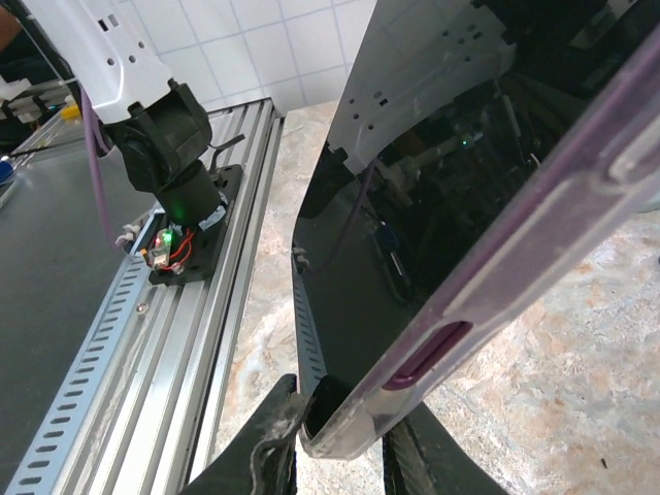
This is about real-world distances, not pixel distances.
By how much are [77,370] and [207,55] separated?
0.51m

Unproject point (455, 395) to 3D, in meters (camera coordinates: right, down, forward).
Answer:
(0.080, 0.097, 0.263)

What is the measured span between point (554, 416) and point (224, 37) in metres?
0.66

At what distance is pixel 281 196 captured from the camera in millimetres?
477

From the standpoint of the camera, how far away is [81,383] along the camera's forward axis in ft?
1.13

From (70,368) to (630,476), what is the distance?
42.0 centimetres

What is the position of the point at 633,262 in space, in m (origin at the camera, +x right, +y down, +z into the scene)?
(0.227, 0.011, 0.303)

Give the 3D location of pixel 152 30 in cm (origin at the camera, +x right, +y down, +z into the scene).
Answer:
(-28.2, -33.8, 62.0)

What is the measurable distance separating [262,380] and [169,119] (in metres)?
0.25

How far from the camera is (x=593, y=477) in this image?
8.46 inches

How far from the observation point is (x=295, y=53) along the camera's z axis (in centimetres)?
64.6

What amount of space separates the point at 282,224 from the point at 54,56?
0.24m

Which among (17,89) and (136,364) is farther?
(17,89)

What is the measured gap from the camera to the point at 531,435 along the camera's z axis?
23.6cm

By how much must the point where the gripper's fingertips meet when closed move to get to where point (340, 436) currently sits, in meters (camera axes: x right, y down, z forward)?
(-0.001, 0.001, -0.019)

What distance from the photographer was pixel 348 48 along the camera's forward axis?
64.0cm

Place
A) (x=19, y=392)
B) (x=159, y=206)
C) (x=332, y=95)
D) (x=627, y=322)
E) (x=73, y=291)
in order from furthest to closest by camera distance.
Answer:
(x=332, y=95) → (x=159, y=206) → (x=73, y=291) → (x=19, y=392) → (x=627, y=322)

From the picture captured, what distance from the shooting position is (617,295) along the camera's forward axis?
28.7 cm

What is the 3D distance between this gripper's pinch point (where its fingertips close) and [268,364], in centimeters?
23.3

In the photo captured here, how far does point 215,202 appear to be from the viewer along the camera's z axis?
0.45 m

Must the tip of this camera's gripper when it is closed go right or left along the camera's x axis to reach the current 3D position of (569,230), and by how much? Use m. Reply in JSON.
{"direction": "right", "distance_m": 0.021}

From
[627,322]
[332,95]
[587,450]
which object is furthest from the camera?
[332,95]

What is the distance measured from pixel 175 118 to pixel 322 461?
31.7 centimetres

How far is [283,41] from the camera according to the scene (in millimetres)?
633

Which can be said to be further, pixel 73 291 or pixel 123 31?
pixel 73 291

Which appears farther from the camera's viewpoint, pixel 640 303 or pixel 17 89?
pixel 17 89

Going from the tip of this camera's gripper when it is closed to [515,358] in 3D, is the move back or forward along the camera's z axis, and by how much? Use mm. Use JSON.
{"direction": "forward", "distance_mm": 176}
